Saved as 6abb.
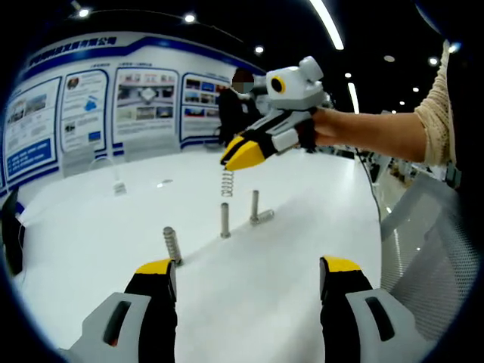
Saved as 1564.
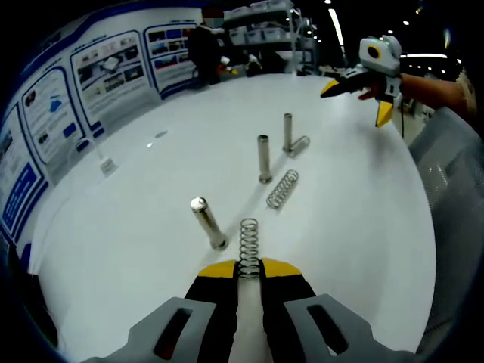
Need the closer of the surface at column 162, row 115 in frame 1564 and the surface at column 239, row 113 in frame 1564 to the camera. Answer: surface at column 239, row 113 in frame 1564
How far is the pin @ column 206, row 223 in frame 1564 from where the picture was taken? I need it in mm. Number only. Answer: 110
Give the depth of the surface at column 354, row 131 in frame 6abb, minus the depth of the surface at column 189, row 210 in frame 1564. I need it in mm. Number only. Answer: 30
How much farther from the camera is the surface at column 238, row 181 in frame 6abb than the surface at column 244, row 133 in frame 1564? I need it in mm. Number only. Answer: 229
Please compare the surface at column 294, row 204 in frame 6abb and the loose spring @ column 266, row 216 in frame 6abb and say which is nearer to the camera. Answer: loose spring @ column 266, row 216 in frame 6abb
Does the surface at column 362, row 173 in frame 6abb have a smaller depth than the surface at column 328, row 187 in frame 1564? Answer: no
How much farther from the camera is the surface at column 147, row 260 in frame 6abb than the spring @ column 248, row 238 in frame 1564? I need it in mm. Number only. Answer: 34
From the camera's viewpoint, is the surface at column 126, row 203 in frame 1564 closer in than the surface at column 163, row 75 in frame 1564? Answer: yes
